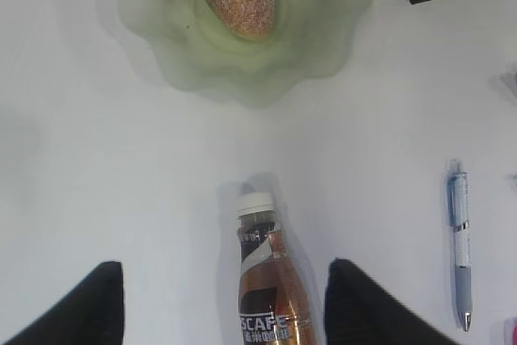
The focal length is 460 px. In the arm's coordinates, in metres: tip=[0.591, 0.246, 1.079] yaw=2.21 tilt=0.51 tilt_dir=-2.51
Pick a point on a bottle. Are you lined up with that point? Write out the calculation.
Bottle: pixel (277, 327)
Where the gripper would land: (217, 254)
Error right in the image ~ 0.046 m
Error up in the image ~ -0.052 m
Image right, in the arm's axes = (cos(yaw), sin(yaw)) = (cos(2.21), sin(2.21)) = (-0.597, 0.803)
Image up, in the arm's axes = (-sin(yaw), cos(yaw)) = (-0.803, -0.597)
Move = error right * image right + error up * image up = 0.046 * (-0.597, 0.803) + (-0.052) * (-0.803, -0.597) = (0.014, 0.068) m
New position = tip + move = (0.591, 0.246) + (0.014, 0.068) = (0.605, 0.314) m
Length of the move = sqrt(0.014**2 + 0.068**2) = 0.069 m
Lined up (within 0.02 m)? 0.069 >= 0.02, so no
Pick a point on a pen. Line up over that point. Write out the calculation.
Pen: pixel (457, 184)
Where the gripper would land: (217, 254)
Error right in the image ~ 0.215 m
Error up in the image ~ 0.066 m
Image right, in the arm's axes = (cos(yaw), sin(yaw)) = (cos(2.21), sin(2.21)) = (-0.597, 0.803)
Image up, in the arm's axes = (-sin(yaw), cos(yaw)) = (-0.803, -0.597)
Move = error right * image right + error up * image up = 0.215 * (-0.597, 0.803) + 0.066 * (-0.803, -0.597) = (-0.181, 0.133) m
New position = tip + move = (0.591, 0.246) + (-0.181, 0.133) = (0.410, 0.379) m
Length of the move = sqrt((-0.181)**2 + 0.133**2) = 0.225 m
Lined up before the move (within 0.02 m)? 0.225 >= 0.02, so no
